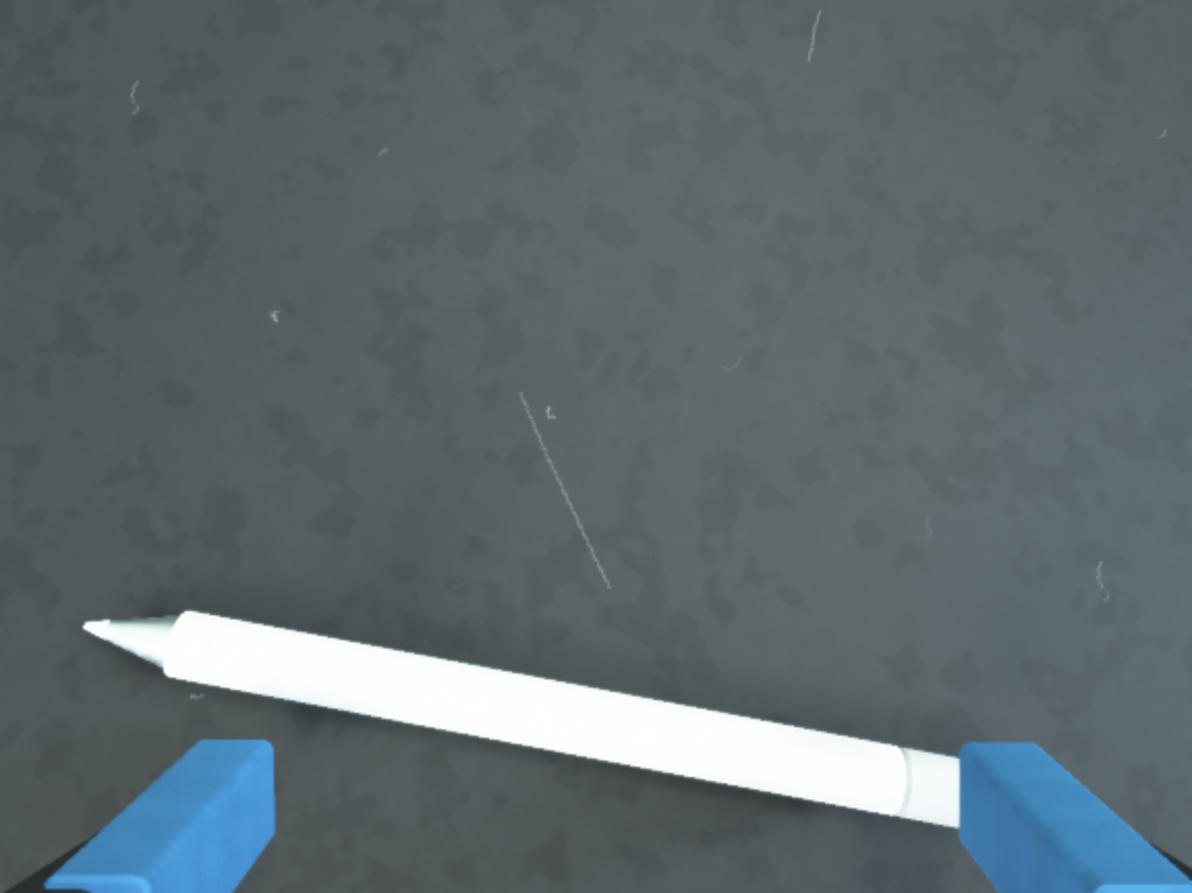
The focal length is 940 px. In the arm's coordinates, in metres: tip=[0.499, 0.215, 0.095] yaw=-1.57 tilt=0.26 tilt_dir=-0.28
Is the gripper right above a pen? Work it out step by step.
Pen: pixel (544, 713)
Going straight down, the gripper lands at: (602, 765)
Error right in the picture ≈ -0.009 m
Error up in the picture ≈ 0.009 m
Picture right, in the arm's axes = (cos(yaw), sin(yaw)) = (cos(-1.57), sin(-1.57)) = (0.001, -1.000)
Picture up, in the arm's axes = (-sin(yaw), cos(yaw)) = (1.000, 0.001)
Move = error right × picture right + error up × picture up = -0.009 × (0.001, -1.000) + 0.009 × (1.000, 0.001) = (0.009, 0.009) m
Target = tip + move = (0.499, 0.215) + (0.009, 0.009) = (0.508, 0.224) m
Distance to move = √(0.009² + 0.009²) = 0.013 m
Lined up (within 0.02 m)? 0.013 < 0.02, so yes
